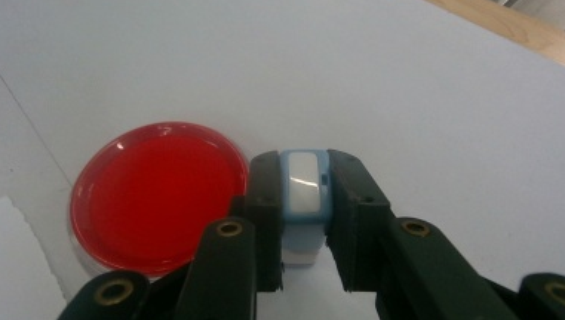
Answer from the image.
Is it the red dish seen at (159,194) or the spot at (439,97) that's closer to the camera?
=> red dish seen at (159,194)
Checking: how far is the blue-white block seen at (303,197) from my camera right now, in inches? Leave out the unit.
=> 3.5
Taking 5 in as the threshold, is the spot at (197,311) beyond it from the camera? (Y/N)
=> N
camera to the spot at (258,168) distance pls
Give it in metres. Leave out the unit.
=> 0.093
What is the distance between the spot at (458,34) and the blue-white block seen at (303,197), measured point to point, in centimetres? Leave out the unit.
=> 23.6
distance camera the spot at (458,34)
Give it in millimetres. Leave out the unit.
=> 252
